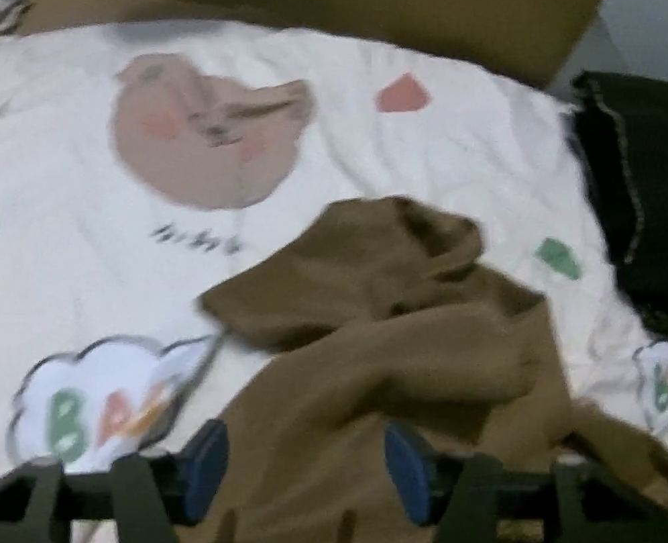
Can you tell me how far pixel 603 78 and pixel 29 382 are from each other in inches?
25.17

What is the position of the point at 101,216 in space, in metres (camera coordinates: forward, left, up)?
(0.353, 0.176, 0.045)

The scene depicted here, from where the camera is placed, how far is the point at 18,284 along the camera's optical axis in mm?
311

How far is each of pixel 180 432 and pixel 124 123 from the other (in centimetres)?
27.2

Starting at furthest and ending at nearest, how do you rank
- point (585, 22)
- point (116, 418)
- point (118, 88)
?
point (585, 22)
point (118, 88)
point (116, 418)

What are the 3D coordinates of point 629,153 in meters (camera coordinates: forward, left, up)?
(0.438, -0.300, 0.125)

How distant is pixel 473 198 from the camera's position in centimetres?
45.7

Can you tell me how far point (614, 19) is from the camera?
519mm

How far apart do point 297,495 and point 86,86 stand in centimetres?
40.2

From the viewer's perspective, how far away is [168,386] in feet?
0.945

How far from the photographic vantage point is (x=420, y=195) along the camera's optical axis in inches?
17.44

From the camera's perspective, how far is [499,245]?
17.14 inches

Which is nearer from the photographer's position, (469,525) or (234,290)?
(469,525)

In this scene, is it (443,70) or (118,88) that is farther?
(443,70)

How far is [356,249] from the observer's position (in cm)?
36.6

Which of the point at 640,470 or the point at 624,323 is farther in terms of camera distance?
the point at 624,323

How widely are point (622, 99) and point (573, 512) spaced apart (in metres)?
0.553

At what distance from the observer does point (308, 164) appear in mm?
429

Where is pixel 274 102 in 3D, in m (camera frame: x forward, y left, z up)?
(0.450, 0.054, 0.159)

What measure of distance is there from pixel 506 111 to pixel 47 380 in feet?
1.743

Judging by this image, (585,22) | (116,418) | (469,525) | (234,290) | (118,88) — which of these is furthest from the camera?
(585,22)

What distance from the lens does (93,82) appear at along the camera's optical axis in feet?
1.369

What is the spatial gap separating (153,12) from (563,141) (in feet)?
1.733
